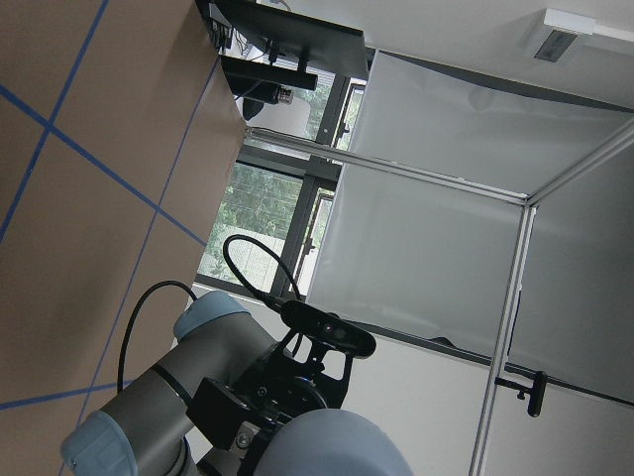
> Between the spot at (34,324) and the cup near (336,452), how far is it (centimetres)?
About 69.0 cm.
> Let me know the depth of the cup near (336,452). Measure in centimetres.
About 18.1 cm.
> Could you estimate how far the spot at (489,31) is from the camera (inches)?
Roughly 100.4 in.
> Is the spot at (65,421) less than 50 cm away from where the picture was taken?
Nope.
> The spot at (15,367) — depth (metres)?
The camera is 0.687 m from the spot at (15,367).
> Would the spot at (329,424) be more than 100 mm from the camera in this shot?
Yep.
